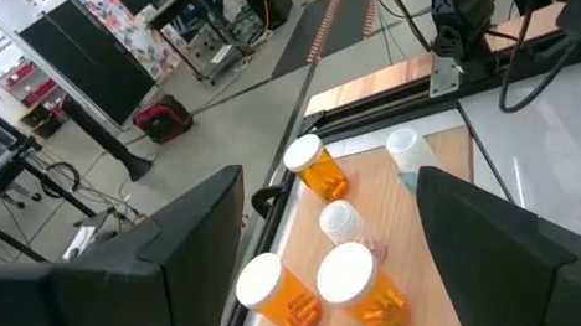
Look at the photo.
Work out how far left or right the white cap at (348, 268) is from the claw. (Unit: centimeters)
Answer: 2.6 centimetres right
Determine, in the wrist camera frame, whether the TCP must shift up or down to point straight at the white cap at (348, 268).
Answer: down
